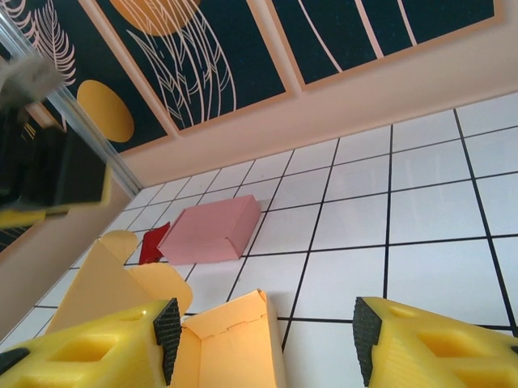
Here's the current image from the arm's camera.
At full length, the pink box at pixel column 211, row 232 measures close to 169 millimeters.
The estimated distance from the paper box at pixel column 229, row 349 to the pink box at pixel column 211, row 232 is 183 millimeters.
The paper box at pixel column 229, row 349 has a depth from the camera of 359 millimeters.
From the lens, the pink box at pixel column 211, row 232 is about 494 millimeters away.
